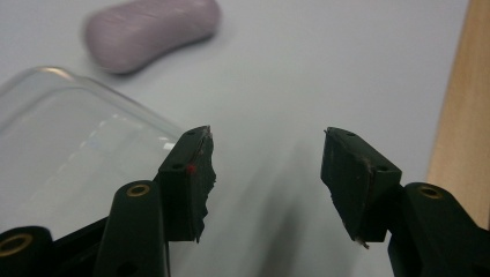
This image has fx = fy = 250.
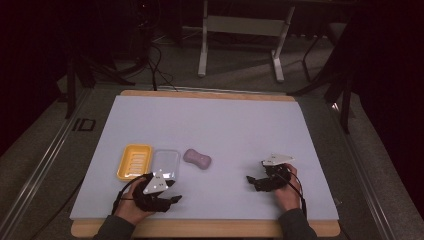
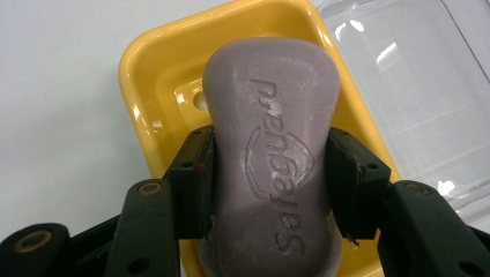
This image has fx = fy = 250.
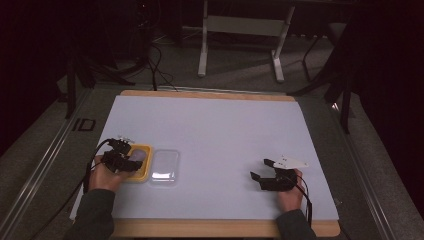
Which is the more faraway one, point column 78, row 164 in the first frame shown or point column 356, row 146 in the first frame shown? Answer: point column 78, row 164 in the first frame shown
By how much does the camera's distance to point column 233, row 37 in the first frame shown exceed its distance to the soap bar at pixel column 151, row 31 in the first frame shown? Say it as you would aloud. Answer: three centimetres
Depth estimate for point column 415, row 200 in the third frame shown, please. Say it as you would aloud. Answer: six centimetres
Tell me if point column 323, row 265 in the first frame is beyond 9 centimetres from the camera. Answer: yes
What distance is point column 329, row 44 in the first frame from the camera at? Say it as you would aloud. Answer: eighteen centimetres
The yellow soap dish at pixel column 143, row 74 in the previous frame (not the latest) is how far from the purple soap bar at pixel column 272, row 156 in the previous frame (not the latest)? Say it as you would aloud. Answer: seven centimetres
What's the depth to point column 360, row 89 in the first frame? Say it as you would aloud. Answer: sixteen centimetres
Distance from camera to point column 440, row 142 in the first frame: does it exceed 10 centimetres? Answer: yes
